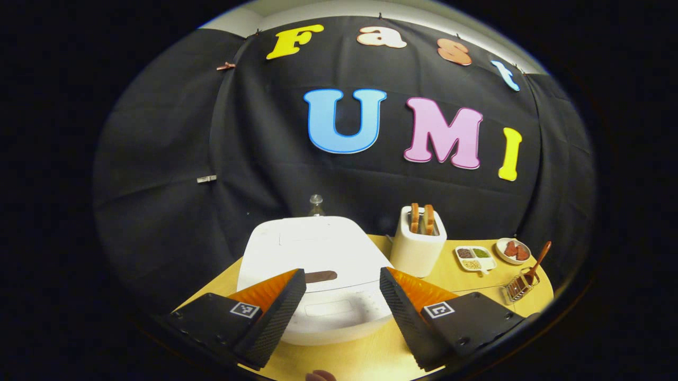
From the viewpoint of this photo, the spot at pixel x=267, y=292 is 94 mm away.
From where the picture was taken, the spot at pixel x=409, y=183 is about 609 mm away.
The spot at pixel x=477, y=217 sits 581 mm from the camera.
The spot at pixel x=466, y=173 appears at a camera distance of 542 mm.
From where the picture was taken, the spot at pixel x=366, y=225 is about 704 mm away.
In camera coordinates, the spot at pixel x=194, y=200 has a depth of 593 mm.
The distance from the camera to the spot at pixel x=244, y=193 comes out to 727 mm.
